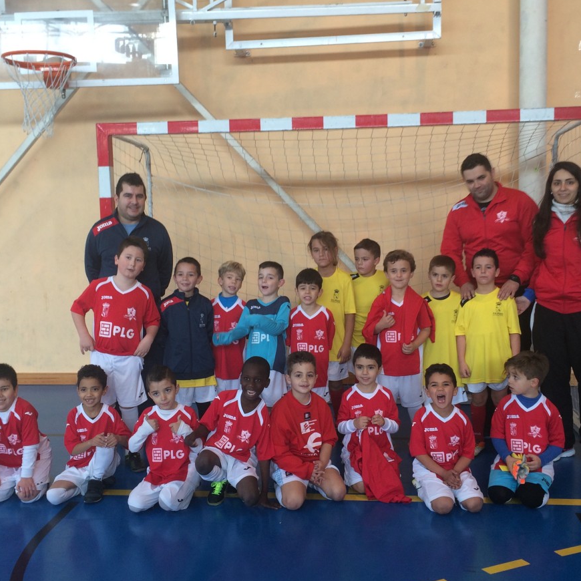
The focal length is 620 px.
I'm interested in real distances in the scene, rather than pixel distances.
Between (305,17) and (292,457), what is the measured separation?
3725 millimetres

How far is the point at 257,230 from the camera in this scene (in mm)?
5790

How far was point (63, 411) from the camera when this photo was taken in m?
5.23

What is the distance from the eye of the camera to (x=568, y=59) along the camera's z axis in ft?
17.7

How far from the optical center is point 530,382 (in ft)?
11.3

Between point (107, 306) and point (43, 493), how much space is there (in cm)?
113

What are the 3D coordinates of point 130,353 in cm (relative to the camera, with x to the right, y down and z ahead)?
(-99, 39, 389)

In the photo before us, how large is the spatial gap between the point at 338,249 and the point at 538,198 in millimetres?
1738

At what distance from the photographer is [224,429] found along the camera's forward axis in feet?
11.5

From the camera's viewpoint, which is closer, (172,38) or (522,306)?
(522,306)

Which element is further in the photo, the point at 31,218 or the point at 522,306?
the point at 31,218

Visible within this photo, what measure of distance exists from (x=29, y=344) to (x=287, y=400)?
3603 millimetres

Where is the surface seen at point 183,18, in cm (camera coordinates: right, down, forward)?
(-89, -226, 515)

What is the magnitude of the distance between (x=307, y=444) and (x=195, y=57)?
382 centimetres

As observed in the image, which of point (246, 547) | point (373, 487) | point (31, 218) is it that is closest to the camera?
point (246, 547)

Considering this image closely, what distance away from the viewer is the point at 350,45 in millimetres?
5563

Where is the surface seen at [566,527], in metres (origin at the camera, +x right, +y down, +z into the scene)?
(1.36, 1.17, 3.09)

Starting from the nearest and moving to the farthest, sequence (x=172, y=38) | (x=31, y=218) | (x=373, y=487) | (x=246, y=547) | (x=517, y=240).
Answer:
(x=246, y=547)
(x=373, y=487)
(x=517, y=240)
(x=172, y=38)
(x=31, y=218)

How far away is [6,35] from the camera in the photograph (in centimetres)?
508

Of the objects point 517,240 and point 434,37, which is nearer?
point 517,240

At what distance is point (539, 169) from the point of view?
5.06 m

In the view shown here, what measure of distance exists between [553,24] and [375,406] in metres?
3.91

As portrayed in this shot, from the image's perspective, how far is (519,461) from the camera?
3415mm
